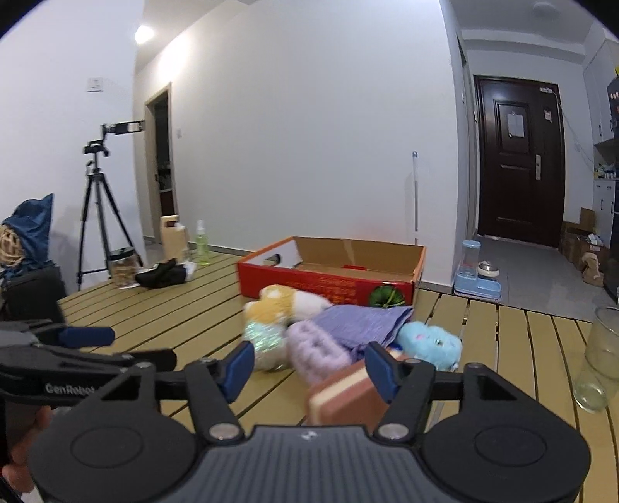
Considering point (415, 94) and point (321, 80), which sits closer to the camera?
point (415, 94)

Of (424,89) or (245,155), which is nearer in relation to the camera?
(424,89)

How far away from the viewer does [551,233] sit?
8.553 ft

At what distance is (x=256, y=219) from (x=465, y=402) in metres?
2.343

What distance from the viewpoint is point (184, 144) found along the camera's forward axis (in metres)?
2.634

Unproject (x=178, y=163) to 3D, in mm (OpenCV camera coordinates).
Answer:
(-1468, -1280, 2787)

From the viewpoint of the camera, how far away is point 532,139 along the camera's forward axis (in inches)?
93.84

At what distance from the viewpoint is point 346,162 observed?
66.19 inches

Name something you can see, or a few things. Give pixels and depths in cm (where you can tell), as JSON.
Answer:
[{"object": "brown-and-cream sponge block", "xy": [348, 396], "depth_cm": 20.3}, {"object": "jar", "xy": [124, 264], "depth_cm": 64.2}, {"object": "light-blue plush", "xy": [431, 344], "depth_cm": 29.9}, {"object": "open red cardboard box", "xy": [332, 271]}, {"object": "purple cloth", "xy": [360, 325], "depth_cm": 34.2}, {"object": "yellow-and-white plush", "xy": [277, 303], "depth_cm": 41.2}]

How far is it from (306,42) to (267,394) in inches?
84.45

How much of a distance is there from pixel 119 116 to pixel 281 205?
1316 millimetres

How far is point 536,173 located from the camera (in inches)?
98.51

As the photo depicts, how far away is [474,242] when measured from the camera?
4.882 ft

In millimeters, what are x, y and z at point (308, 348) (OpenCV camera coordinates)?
(-2, 72, 290)

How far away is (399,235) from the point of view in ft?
5.370

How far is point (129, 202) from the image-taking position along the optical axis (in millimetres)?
1266

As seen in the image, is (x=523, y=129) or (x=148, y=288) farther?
(x=523, y=129)

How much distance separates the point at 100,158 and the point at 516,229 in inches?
160.68
